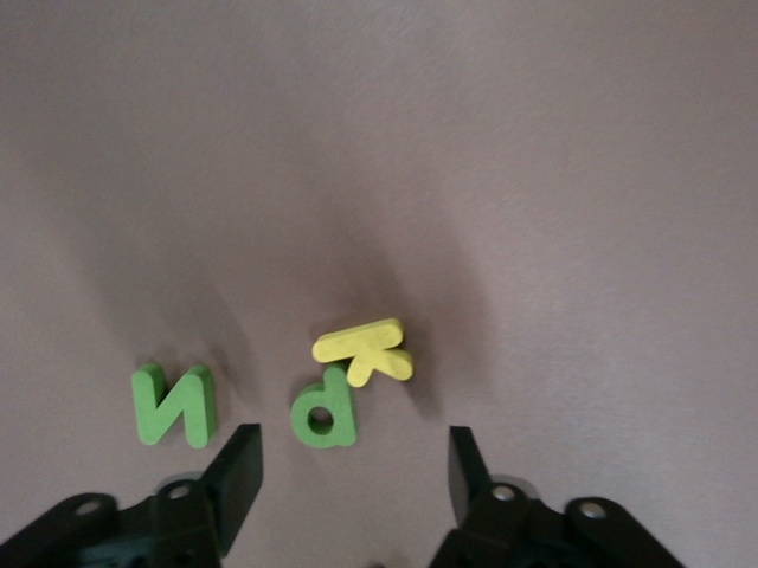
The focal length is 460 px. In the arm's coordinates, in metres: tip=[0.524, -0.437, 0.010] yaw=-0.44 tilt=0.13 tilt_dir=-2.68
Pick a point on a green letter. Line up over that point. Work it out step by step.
Green letter: pixel (322, 412)
Spot straight below the gripper: (359, 439)
Offset right in the image ≈ -0.015 m
Offset up in the image ≈ 0.011 m
Image right, in the arm's axes = (cos(yaw), sin(yaw)) = (cos(-0.44), sin(-0.44)) = (0.905, -0.426)
Image up, in the arm's axes = (-sin(yaw), cos(yaw)) = (0.426, 0.905)
Move = offset right · image right + offset up · image up = -0.015 · (0.905, -0.426) + 0.011 · (0.426, 0.905) = (-0.009, 0.016) m
Goal = tip + move = (0.524, -0.437) + (-0.009, 0.016) = (0.515, -0.421) m
Distance to move = √((-0.009)² + 0.016²) = 0.018 m
Already lined up (within 0.02 m)? 0.018 < 0.02, so yes
